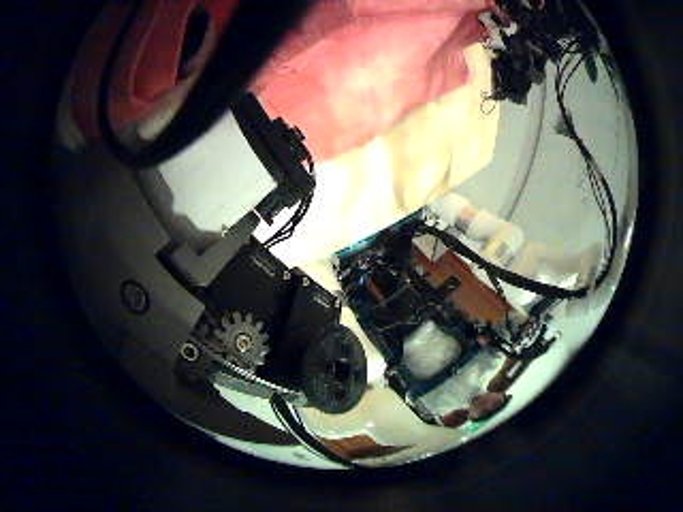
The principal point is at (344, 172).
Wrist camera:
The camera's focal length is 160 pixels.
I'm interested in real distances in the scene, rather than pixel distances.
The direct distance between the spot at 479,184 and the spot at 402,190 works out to 1.156 m.
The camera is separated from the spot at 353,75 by 0.205 m.
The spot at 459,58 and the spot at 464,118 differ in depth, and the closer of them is the spot at 459,58.
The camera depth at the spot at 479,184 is 1.039 m.
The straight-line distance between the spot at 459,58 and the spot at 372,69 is 0.265 m.
